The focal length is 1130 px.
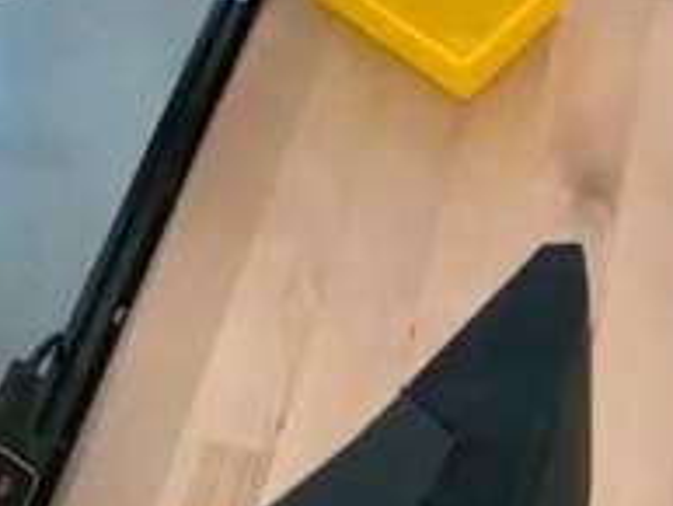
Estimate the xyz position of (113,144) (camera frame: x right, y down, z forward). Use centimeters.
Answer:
(-28.8, -14.9, 157.1)

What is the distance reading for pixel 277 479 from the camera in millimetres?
556

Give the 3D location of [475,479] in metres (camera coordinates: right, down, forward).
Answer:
(0.008, 0.012, 0.063)

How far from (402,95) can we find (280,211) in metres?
0.096

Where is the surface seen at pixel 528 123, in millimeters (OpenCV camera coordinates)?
(108, -72, 623)

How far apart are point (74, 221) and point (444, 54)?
100.7 cm

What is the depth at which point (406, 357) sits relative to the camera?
57.3 cm

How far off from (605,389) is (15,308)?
106.1cm

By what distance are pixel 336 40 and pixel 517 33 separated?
11.7cm

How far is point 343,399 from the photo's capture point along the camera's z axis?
0.568m

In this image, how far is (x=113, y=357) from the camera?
60.1 cm

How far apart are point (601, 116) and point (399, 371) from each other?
0.183 metres

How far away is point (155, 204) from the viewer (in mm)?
631

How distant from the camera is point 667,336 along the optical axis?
55.3 centimetres

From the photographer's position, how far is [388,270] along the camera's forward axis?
1.957ft

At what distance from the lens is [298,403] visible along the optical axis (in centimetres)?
57.2

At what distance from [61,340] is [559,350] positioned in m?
0.544

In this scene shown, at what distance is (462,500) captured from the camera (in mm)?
61
